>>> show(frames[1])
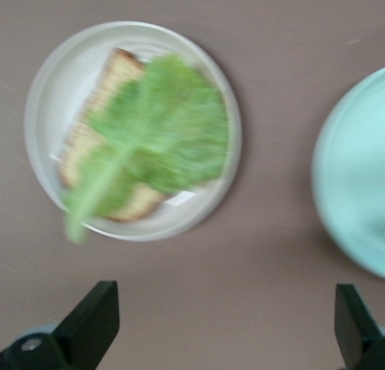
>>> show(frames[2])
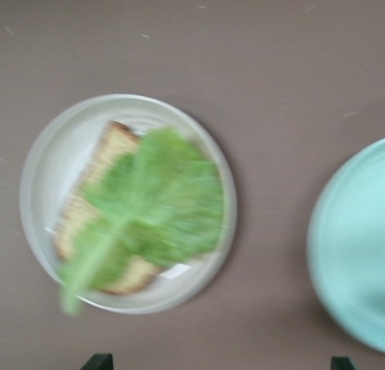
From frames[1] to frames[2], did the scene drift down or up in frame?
Down.
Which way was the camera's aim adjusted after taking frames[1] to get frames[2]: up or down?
Up.
